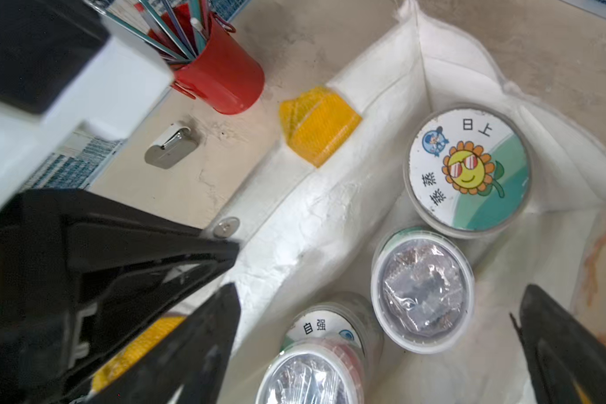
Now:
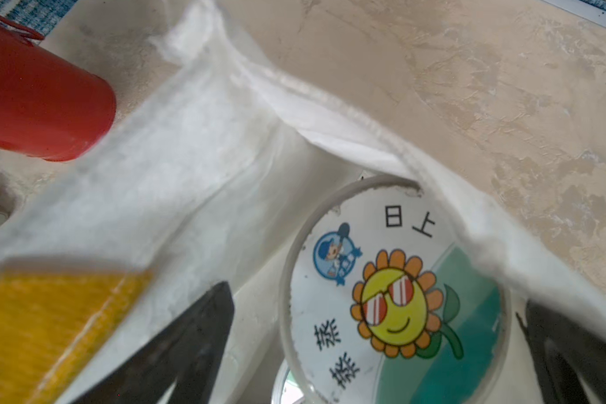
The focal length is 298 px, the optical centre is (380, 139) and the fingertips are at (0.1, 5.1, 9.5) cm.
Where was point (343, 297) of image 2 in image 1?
[438, 162]
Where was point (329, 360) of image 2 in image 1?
[429, 191]
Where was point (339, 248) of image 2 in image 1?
[436, 138]
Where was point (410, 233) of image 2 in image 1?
[477, 134]
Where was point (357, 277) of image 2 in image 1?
[446, 153]
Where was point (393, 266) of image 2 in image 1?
[466, 149]
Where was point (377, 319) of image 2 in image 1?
[456, 174]
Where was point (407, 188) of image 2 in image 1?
[476, 110]
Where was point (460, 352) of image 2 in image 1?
[502, 194]
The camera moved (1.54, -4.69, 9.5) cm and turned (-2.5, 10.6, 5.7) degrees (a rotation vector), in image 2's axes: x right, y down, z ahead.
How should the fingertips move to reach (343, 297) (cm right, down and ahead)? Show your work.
Same point in image 1: (438, 162)
Lens distortion: small
With the camera's turn undone = (438, 162) rotated by (2.5, -10.6, -5.7) degrees = (383, 146)
Disparity in y = 146 - 297 = -151 px
Pixels from centre = 146 - 139 = 7 px
Depth = (focal length * move down - pixels from centre * move ahead) / disparity = (298 * (-4.69) - 7 * 9.5) / (-151) = (-1397.62 - 66.5) / (-151) = -1464.12 / (-151) = 9.7 cm
Right of the camera: about -1.2 cm
Down from the camera: about 4.8 cm
From the fingertips = (right, down, depth) - fingertips = (-1.2, 4.8, 9.7) - (0.1, 5.1, 9.5) = (-1.3, -0.3, 0.2) cm
Would the fingertips close on that exact spot? yes
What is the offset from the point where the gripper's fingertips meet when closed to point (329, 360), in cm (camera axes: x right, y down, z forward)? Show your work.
Same point in image 1: (429, 191)
Lens distortion: small
With the camera's turn undone = (429, 191) rotated by (2.5, -10.6, -5.7) degrees = (378, 175)
Disparity in y = 175 - 360 = -185 px
Pixels from centre = 175 - 139 = 36 px
Depth = (focal length * move down - pixels from centre * move ahead) / disparity = (298 * (-4.69) - 36 * 9.5) / (-185) = (-1397.62 - 342) / (-185) = -1739.62 / (-185) = 9.4 cm
Right of the camera: about -1.6 cm
Down from the camera: about 6.5 cm
From the fingertips = (right, down, depth) - fingertips = (-1.6, 6.5, 9.4) - (0.1, 5.1, 9.5) = (-1.7, 1.4, -0.1) cm
Would the fingertips close on that exact spot? maybe
